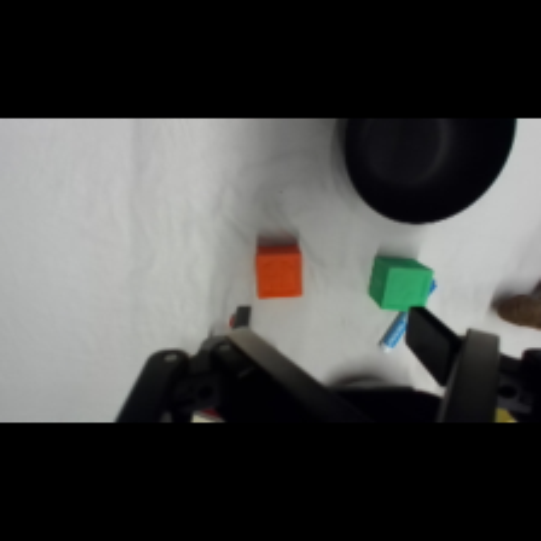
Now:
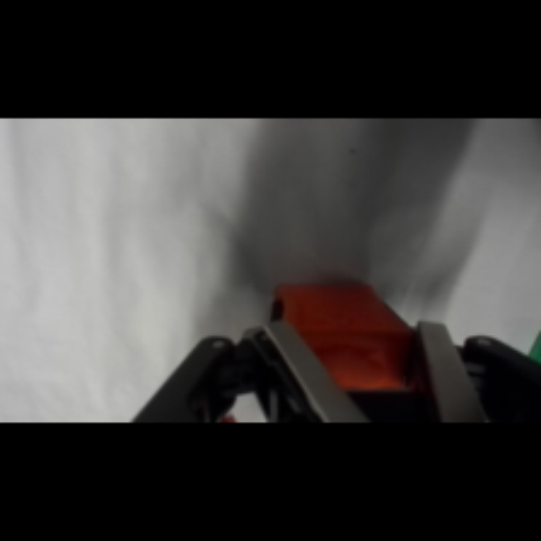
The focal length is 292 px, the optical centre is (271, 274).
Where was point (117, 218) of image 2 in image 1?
[188, 223]
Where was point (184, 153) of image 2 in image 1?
[214, 196]
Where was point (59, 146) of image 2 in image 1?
[166, 197]
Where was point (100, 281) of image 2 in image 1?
[180, 251]
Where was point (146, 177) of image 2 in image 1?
[200, 207]
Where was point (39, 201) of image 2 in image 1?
[157, 219]
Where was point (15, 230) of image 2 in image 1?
[146, 231]
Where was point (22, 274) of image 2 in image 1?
[148, 250]
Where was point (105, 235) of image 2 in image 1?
[183, 231]
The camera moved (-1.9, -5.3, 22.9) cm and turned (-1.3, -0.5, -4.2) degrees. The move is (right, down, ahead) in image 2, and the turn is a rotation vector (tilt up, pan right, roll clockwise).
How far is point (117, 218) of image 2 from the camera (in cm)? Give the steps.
In image 1: (188, 223)
Lens distortion: small
With the camera's turn undone = (188, 223) rotated by (1.3, 0.5, 4.2) degrees = (195, 210)
Shift in x = 195 - 117 = 78 px
Pixels from centre = 195 - 271 = -76 px
Depth = (focal length · move right - pixels from centre · move ahead) / shift = (292 · (-1.9) - (-76) · 22.9) / 78 = (-554.8 - (-1740.4)) / 78 = 1185.6 / 78 = 15.2 cm
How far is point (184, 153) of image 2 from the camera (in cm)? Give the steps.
In image 1: (214, 196)
Lens distortion: small
With the camera's turn undone = (214, 196) rotated by (1.3, 0.5, 4.2) degrees = (222, 185)
Shift in x = 222 - 184 = 38 px
Pixels from centre = 222 - 271 = -49 px
Depth = (focal length · move right - pixels from centre · move ahead) / shift = (292 · (-1.9) - (-49) · 22.9) / 38 = (-554.8 - (-1122.1)) / 38 = 567.3 / 38 = 14.9 cm
